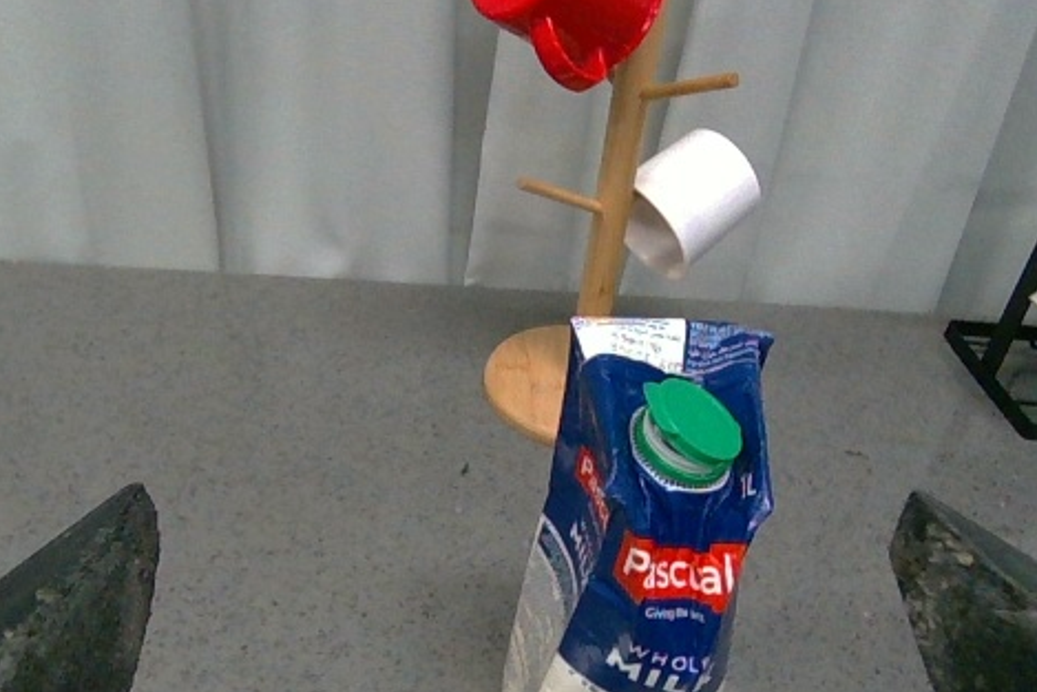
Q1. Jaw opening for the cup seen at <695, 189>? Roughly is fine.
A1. 6 cm

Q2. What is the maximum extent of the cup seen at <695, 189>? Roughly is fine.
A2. 9 cm

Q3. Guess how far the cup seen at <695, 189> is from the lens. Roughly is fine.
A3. 51 cm

